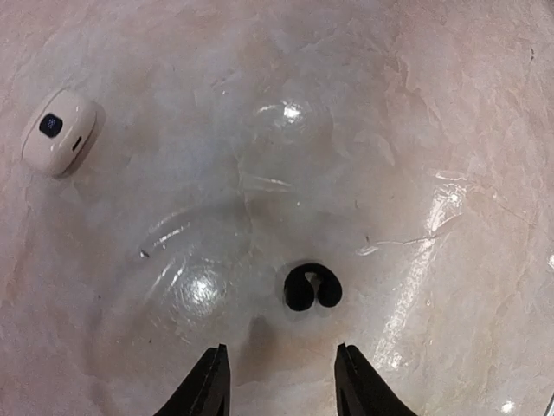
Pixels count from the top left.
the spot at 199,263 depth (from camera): 146 millimeters
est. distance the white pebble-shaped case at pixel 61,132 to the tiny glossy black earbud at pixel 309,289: 157 millimeters
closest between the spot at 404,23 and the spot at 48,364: The spot at 48,364
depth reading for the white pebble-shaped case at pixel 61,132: 135 millimeters
